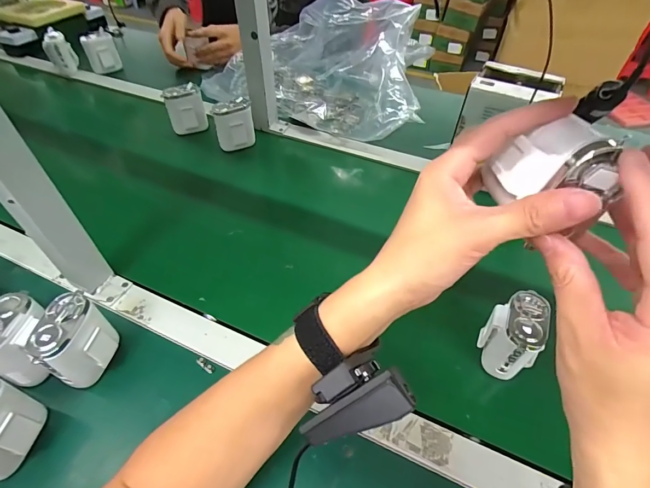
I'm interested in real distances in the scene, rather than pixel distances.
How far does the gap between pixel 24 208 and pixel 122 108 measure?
0.832 metres

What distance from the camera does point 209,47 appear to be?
862mm

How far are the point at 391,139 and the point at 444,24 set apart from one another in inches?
82.10

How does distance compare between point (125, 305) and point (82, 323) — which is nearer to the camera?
point (82, 323)

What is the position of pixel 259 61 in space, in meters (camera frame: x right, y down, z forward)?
(-0.114, -0.319, 0.635)

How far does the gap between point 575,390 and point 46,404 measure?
46.9 cm

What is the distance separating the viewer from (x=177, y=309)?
17.36 inches

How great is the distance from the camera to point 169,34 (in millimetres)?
842

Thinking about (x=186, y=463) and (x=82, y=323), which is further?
(x=82, y=323)

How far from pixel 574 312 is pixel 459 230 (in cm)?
7.4

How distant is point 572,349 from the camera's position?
19.6 cm

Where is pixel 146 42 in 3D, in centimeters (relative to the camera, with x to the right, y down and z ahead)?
(-59.5, -67.2, 121.7)

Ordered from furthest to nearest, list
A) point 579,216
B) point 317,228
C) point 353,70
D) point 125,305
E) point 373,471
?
point 317,228
point 353,70
point 125,305
point 373,471
point 579,216

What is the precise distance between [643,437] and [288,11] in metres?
1.010

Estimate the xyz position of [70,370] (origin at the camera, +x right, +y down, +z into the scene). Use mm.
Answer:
(-253, 126, 363)

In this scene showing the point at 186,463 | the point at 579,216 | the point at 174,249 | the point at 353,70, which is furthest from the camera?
the point at 353,70

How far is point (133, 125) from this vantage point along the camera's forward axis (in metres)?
1.093

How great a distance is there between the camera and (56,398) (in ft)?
1.249

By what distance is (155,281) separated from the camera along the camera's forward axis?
21.44 inches

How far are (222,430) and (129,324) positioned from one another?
0.227 m

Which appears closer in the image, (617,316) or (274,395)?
(617,316)

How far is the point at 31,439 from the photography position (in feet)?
1.130

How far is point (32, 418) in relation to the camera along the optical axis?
13.56 inches
